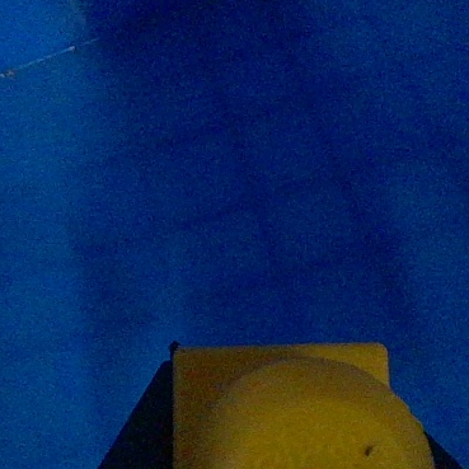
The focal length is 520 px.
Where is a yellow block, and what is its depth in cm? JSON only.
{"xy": [304, 462], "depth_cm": 6.0}
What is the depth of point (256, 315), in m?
0.174
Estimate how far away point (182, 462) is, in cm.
7.3
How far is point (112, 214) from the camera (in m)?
0.197
